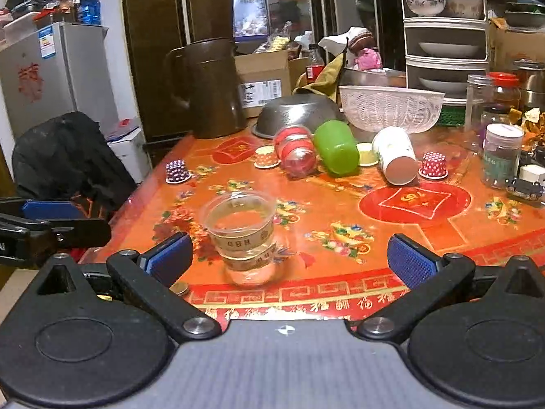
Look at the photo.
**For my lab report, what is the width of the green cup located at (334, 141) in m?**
About 0.060 m

